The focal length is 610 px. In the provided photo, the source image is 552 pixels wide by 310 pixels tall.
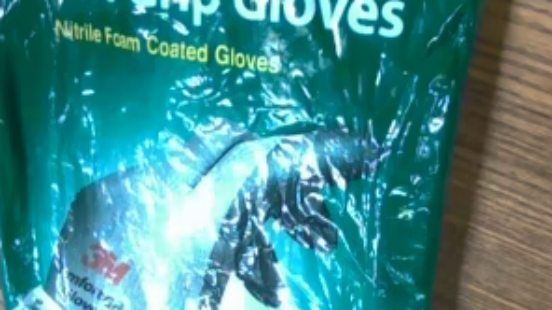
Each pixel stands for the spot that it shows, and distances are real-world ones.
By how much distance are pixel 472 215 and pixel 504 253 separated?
0.038 ft

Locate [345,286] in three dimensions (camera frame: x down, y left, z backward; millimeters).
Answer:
(31, -17, -140)

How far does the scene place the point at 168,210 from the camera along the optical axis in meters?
0.16

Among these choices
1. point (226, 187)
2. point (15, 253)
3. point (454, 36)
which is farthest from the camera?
point (15, 253)

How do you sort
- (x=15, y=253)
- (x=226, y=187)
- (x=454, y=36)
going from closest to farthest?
(x=454, y=36)
(x=226, y=187)
(x=15, y=253)

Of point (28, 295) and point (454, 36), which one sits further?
point (28, 295)

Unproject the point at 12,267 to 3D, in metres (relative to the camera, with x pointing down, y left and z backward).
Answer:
(0.033, 0.075, -0.189)

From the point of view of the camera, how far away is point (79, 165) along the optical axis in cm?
16.7

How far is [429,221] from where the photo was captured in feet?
0.43

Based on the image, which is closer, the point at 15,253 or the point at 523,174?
the point at 523,174

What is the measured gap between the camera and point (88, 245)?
0.17 meters

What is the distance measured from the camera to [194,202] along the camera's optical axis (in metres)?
0.15

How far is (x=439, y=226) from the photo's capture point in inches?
5.27

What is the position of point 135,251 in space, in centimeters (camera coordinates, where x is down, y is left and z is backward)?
(2.5, 3.6, -16.4)

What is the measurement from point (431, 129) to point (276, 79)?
0.118ft

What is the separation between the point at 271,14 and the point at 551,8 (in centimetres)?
6.0

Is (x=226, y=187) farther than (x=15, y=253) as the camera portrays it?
No

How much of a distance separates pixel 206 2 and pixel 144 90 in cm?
2.7

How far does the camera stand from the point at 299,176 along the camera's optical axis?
14.0 centimetres

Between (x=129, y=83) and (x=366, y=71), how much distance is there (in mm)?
59

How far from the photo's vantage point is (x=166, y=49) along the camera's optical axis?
148mm

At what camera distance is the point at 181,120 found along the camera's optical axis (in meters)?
0.15

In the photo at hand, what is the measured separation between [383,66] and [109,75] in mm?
69
